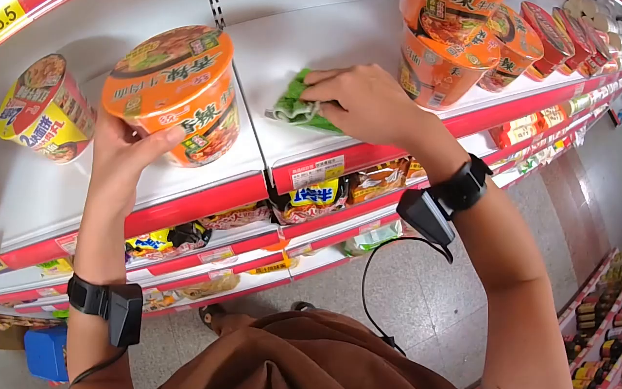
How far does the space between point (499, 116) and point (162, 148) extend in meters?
0.477

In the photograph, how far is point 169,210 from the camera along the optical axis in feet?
1.052

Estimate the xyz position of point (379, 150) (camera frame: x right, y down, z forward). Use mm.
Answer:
(88, -54, 370)

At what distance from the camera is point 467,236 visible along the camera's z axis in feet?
0.943

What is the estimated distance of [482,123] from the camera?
1.331ft

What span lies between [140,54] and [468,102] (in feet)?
1.432

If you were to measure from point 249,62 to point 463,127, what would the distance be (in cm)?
33.0

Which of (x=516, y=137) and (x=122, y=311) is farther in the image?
(x=516, y=137)

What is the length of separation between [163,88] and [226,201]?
156 mm

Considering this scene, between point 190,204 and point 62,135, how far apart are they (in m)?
0.200

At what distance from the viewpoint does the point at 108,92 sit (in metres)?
0.220

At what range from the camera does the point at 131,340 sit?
0.235 metres

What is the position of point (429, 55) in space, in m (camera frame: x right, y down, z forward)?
(0.142, -0.153, 0.297)

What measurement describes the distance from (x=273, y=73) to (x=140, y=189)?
0.767 ft

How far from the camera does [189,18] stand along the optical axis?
0.382m

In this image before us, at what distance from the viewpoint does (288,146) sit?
0.343 meters

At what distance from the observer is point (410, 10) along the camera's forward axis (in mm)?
281

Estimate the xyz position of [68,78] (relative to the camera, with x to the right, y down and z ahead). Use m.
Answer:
(-0.322, -0.157, 0.282)

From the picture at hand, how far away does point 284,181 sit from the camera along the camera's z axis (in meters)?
0.349

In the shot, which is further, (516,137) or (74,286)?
(516,137)
